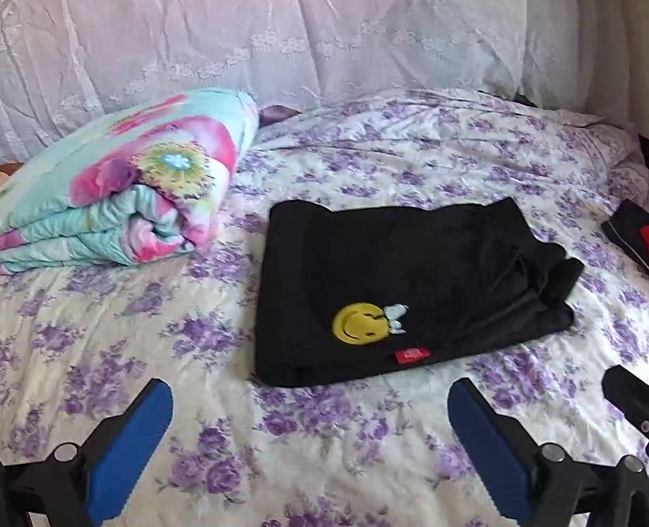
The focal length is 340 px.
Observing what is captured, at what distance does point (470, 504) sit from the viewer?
146mm

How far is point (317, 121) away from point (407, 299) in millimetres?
465

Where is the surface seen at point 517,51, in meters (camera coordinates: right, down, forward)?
(0.424, -0.470, 0.532)

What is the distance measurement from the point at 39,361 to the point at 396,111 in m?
0.654

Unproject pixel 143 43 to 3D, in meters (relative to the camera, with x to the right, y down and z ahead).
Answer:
(-0.358, -0.460, 0.499)

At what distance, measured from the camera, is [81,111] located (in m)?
0.554

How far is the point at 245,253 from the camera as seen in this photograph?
0.345m

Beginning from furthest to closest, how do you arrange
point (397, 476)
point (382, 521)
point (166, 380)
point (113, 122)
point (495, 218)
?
point (113, 122)
point (495, 218)
point (166, 380)
point (397, 476)
point (382, 521)

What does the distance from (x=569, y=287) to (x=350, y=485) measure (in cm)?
24.9

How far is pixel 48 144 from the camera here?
22.50 inches

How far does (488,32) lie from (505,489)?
0.766 m

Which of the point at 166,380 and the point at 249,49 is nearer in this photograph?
the point at 166,380

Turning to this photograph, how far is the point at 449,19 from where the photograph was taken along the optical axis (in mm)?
509

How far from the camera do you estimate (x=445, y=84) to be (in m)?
0.592

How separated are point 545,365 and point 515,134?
521 millimetres

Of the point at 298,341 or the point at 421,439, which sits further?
the point at 298,341

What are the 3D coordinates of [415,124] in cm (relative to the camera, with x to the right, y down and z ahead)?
(17.1, -26.2, 57.3)

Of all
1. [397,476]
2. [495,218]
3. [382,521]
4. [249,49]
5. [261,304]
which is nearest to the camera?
[382,521]

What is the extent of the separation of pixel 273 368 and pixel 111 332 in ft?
0.503

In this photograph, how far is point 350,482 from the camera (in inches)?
6.46

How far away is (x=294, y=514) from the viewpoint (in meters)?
0.146

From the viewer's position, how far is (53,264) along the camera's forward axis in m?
0.316

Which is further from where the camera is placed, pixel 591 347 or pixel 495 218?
pixel 495 218
